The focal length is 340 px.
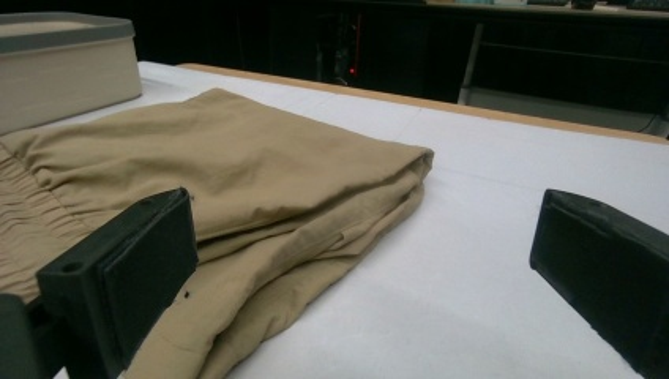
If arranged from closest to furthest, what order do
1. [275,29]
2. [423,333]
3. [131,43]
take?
[423,333]
[131,43]
[275,29]

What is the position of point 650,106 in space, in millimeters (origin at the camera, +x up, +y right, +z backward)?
(309, 1187, -1277)

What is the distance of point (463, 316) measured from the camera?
16.8 cm

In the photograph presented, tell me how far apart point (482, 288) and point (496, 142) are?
20.7cm

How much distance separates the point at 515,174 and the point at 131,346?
0.302 m

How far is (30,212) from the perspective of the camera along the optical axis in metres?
0.209

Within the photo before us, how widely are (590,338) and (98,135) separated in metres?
0.335

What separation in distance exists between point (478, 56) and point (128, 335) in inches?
66.45

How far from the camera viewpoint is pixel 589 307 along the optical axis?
7.2cm

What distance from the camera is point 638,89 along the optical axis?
1.277m

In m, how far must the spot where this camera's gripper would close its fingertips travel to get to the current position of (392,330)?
0.079

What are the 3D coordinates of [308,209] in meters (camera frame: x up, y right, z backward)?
(-0.011, -0.014, -0.193)

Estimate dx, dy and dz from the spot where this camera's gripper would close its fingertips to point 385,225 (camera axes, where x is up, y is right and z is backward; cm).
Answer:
(-1.5, 2.3, -9.8)

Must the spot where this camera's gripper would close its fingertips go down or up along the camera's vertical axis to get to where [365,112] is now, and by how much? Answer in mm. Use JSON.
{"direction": "up", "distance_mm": 98}

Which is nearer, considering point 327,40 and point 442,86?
point 442,86

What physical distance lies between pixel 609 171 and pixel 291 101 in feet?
1.125

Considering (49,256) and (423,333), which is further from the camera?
(49,256)

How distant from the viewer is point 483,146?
1.107 feet

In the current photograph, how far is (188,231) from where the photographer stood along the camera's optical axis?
84 millimetres

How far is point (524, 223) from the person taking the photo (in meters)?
0.234

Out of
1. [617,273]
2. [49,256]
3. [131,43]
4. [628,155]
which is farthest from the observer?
[131,43]

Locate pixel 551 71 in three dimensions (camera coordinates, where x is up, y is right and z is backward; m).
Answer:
(0.484, 0.897, -1.403)

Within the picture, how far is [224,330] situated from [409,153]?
166 millimetres

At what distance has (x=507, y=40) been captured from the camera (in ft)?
4.638

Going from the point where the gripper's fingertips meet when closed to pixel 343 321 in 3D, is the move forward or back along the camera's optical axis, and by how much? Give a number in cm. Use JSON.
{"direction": "forward", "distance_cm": 5.2}

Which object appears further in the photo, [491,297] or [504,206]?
[504,206]

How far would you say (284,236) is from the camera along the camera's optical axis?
18.3 cm
